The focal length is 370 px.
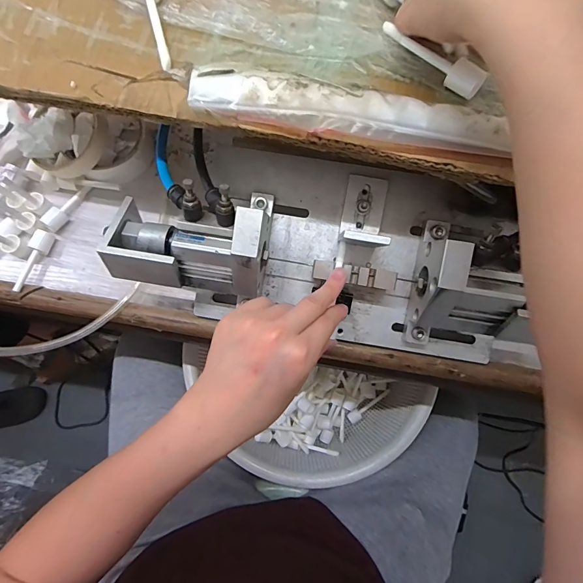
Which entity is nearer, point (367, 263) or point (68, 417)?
point (367, 263)

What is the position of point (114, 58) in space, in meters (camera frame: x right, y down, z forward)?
(-0.128, -0.168, 0.265)

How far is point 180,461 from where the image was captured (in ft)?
0.802

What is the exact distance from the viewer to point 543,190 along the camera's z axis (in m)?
0.171

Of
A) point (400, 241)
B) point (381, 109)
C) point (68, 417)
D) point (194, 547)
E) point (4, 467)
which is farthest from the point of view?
point (68, 417)

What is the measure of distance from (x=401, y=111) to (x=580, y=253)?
5.47 inches

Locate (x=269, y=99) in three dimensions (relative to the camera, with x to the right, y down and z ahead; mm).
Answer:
(-15, -126, 241)

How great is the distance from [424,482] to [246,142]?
1.500 ft

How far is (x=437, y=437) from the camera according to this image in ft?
1.730

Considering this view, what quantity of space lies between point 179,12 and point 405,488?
1.751 ft

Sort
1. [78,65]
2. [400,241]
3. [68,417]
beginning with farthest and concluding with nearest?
[68,417], [400,241], [78,65]

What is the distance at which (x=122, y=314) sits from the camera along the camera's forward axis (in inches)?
13.99

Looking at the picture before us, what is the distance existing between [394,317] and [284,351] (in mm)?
151

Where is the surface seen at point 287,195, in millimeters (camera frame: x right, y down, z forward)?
(-4, -88, 336)

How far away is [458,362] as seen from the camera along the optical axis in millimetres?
348

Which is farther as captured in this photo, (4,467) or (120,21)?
(4,467)

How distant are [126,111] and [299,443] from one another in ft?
1.600

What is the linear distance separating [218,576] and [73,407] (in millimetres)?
883

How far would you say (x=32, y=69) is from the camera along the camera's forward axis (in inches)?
10.51

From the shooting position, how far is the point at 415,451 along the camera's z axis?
20.03 inches

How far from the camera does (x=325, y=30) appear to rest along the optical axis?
0.267 metres

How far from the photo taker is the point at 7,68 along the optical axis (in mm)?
264
